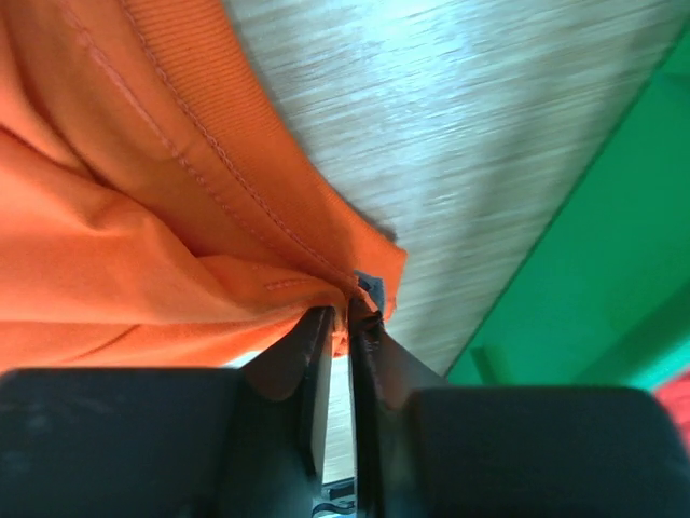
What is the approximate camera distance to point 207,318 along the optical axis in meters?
0.130

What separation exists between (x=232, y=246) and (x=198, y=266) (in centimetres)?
1.1

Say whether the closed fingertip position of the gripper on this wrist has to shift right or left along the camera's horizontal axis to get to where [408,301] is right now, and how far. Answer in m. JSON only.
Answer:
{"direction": "right", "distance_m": 0.028}

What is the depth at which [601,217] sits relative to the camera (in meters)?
0.123

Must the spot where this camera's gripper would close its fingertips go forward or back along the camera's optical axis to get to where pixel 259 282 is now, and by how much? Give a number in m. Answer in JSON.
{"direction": "back", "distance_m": 0.020}

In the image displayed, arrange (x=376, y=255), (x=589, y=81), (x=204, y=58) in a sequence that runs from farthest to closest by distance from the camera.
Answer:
(x=376, y=255)
(x=589, y=81)
(x=204, y=58)

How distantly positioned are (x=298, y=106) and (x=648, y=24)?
0.086 m

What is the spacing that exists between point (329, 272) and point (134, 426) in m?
0.105

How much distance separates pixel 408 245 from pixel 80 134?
3.93 inches

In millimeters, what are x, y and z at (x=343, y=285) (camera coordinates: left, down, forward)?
(1, 9, 139)

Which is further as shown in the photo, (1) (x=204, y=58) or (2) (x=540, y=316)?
(2) (x=540, y=316)

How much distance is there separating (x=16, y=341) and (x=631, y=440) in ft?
0.541

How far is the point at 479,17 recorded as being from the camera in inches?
3.64

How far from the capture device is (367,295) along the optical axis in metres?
0.143

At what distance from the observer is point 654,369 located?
0.328 ft

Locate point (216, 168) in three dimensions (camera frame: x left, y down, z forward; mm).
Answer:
(34, -23, 108)

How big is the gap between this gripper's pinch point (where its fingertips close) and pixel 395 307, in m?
0.026

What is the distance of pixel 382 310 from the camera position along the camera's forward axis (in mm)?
144

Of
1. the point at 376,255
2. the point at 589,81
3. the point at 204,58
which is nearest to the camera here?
the point at 204,58

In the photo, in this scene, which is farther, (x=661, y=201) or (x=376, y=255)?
(x=376, y=255)

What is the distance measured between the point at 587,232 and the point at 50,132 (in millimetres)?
146

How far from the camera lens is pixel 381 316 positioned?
12.4cm

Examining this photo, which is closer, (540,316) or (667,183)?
(667,183)

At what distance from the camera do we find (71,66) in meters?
0.086

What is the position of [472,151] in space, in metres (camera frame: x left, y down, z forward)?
(-0.036, -0.031, 0.121)

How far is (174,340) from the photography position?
0.142 metres

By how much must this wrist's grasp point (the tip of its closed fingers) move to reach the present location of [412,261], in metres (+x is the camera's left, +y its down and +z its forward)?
(-0.027, -0.017, 0.005)
